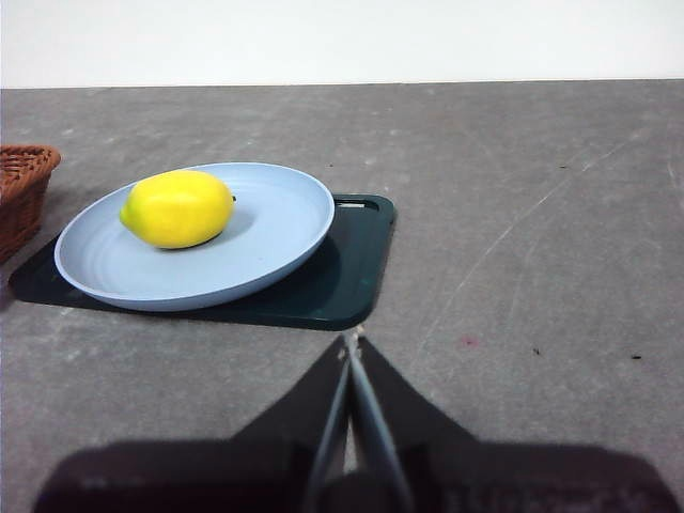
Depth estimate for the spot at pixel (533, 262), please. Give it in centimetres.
It's about 34.1 cm away.

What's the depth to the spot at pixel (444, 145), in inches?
Looks like 20.4 in.

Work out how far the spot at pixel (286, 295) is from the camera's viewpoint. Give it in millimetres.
Depth: 319 mm.

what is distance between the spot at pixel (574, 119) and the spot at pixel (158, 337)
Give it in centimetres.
It's about 49.6 cm.

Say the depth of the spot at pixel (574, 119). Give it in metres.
Around 0.553 m.

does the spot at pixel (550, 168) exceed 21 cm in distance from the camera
Yes

